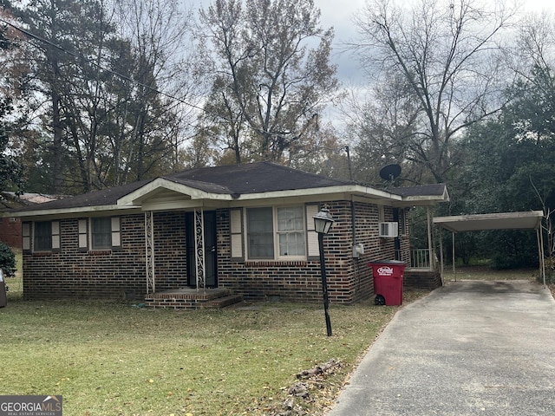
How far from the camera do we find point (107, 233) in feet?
41.8

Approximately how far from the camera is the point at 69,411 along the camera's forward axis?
4133mm

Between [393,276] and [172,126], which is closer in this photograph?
[393,276]

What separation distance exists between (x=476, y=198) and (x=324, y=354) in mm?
18035

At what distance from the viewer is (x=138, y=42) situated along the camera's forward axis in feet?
67.5

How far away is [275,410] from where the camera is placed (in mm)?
4098

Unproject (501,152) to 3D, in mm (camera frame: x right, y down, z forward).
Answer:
(9345, -2332, 20188)

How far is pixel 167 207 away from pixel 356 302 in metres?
4.68

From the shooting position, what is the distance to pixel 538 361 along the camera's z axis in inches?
221

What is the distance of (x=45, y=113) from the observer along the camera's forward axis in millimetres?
21469

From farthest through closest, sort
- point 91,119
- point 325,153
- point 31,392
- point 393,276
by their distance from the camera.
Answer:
1. point 325,153
2. point 91,119
3. point 393,276
4. point 31,392

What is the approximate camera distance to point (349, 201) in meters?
10.5

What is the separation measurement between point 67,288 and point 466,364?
10813mm

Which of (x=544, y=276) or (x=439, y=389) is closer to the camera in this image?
(x=439, y=389)

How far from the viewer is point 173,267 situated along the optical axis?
39.1ft

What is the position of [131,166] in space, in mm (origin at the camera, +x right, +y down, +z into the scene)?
(-7402, -2087, 24531)

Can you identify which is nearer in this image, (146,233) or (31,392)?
(31,392)

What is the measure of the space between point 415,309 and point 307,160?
2078 cm

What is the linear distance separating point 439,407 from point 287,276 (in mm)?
6679

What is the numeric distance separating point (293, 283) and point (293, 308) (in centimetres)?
83

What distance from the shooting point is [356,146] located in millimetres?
26375

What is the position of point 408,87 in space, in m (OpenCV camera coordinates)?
(6.60, -6.08, 24.50)

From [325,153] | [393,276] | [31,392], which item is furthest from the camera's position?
[325,153]
